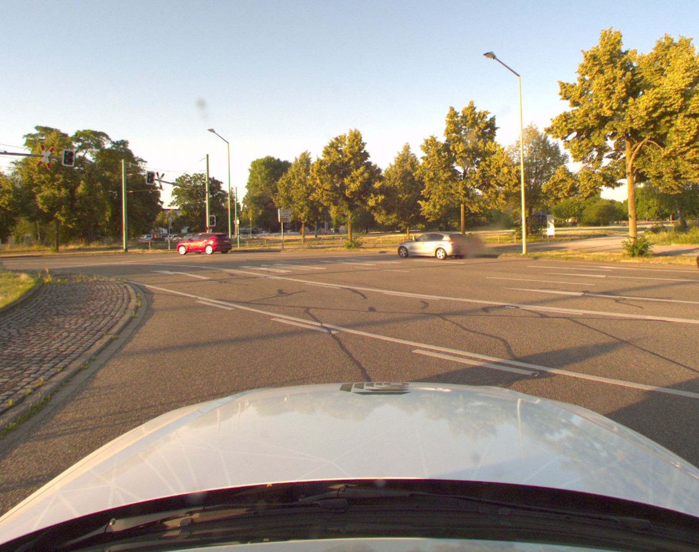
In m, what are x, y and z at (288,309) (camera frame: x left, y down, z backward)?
(1.15, 0.61, -8.29)

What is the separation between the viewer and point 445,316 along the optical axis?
7359mm

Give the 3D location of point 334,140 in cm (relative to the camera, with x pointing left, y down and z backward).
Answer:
(119, -1092, -3331)

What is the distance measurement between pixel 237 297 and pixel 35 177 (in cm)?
3966

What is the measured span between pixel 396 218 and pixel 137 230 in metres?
40.0

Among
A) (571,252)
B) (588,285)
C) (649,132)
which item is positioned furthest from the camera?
(571,252)

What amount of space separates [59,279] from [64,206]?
30179mm

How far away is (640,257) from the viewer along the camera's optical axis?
17.9 meters

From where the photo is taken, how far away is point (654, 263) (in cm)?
1585

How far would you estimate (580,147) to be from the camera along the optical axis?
18.5 m

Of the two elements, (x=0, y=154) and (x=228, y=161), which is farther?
(x=228, y=161)

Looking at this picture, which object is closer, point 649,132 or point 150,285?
point 150,285

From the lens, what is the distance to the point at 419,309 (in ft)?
26.4

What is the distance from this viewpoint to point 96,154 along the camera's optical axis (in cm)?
4642

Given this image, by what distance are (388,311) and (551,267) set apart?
416 inches

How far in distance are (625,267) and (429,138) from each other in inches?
519

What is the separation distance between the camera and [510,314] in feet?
24.2

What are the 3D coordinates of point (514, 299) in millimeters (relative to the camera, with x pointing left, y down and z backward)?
(-3558, 467, -9015)

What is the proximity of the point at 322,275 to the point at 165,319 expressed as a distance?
24.2 ft

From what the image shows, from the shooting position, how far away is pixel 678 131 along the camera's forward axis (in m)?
15.0

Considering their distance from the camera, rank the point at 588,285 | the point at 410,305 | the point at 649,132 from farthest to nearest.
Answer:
the point at 649,132
the point at 588,285
the point at 410,305

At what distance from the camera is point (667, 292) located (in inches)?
376

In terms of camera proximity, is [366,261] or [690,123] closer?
[690,123]
